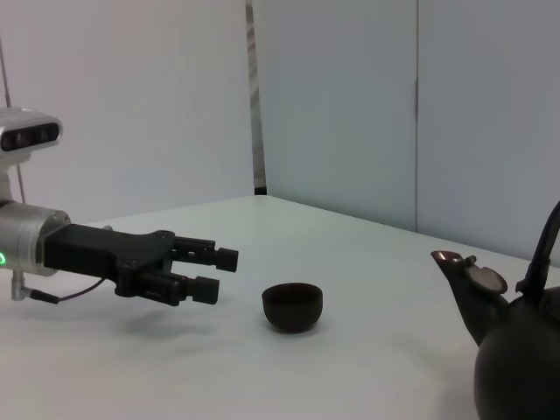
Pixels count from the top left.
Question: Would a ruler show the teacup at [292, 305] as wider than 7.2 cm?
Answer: no

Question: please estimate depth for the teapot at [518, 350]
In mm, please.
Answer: ~253 mm

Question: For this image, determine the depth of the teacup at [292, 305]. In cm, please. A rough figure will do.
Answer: ~42 cm

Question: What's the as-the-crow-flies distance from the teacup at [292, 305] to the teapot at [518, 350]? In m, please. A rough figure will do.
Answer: ~0.20 m

